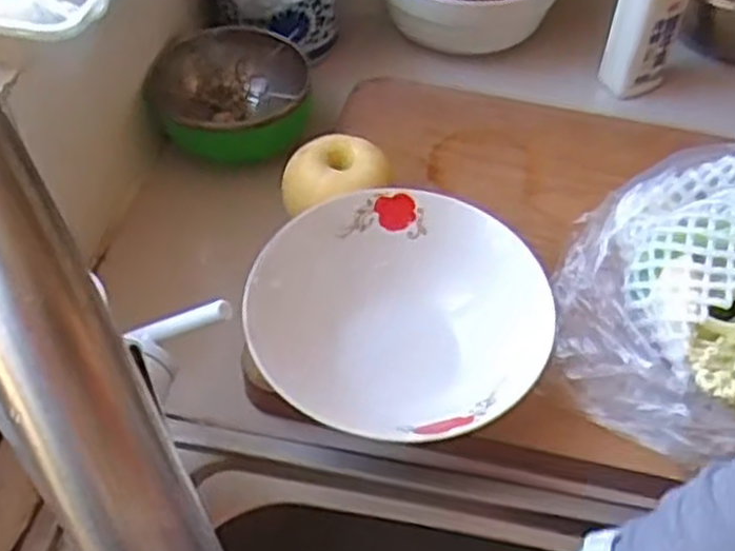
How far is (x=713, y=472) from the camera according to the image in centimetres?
34.5

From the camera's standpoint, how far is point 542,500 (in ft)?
1.631

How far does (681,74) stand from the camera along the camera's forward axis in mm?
732

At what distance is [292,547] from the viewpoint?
541 mm

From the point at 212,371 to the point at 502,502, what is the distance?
0.676 feet

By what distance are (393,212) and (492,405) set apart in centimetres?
15.1

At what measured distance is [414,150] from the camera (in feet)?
2.143

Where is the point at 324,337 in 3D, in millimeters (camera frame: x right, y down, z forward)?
(-25, 36, 491)

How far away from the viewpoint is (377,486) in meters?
0.501

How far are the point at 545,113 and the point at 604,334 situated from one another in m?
0.285

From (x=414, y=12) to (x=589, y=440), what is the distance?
0.401 m

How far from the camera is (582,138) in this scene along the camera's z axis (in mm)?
656

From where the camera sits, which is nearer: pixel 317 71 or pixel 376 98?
pixel 376 98

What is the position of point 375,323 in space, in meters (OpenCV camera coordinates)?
(0.005, 0.029, 0.504)

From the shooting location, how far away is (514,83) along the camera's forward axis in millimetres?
727

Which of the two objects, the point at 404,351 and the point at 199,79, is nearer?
the point at 404,351

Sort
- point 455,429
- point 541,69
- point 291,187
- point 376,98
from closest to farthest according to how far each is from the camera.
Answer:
point 455,429 → point 291,187 → point 376,98 → point 541,69

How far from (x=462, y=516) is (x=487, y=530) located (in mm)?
16

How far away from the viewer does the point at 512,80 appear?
28.79 inches

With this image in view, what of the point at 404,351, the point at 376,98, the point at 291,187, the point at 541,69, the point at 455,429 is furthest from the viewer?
the point at 541,69

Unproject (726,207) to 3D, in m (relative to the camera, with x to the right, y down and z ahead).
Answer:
(0.196, -0.037, 0.446)

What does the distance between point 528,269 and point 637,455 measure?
126 mm

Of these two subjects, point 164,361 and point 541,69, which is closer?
point 164,361
